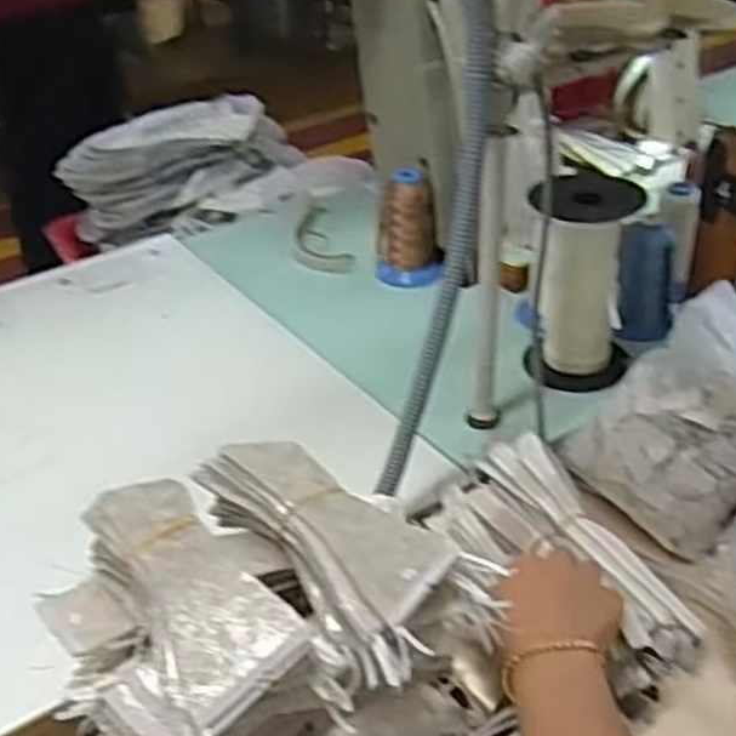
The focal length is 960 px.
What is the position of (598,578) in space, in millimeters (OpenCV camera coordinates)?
(149, 136, 601)

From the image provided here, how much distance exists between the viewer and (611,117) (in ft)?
4.144

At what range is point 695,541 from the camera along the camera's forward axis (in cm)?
67.2

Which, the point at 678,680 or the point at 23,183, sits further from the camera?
the point at 23,183

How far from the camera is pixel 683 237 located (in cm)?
88.4

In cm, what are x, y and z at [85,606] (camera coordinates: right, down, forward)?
(-15.2, 13.0, 52.6)

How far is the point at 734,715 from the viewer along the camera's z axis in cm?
58.4

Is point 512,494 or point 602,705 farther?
point 512,494

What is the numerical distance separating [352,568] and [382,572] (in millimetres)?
16

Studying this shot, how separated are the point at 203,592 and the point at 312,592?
57 millimetres

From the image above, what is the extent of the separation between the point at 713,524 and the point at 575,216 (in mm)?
260

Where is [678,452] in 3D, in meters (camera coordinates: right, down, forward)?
(0.227, 0.062, 0.680)

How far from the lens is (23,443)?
0.798 m

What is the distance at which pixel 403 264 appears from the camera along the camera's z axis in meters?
1.001

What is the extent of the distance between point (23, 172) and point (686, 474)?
1853 mm

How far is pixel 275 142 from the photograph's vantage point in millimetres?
1561

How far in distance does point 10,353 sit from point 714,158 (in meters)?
0.654

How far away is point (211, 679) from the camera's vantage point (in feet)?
1.400

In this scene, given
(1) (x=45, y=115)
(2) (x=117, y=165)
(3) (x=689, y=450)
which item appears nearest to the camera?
(3) (x=689, y=450)

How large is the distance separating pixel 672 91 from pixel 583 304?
513 mm

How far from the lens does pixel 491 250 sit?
2.398 feet

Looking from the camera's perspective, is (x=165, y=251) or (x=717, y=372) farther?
(x=165, y=251)

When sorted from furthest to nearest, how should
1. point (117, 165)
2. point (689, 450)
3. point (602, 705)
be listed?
point (117, 165) > point (689, 450) > point (602, 705)
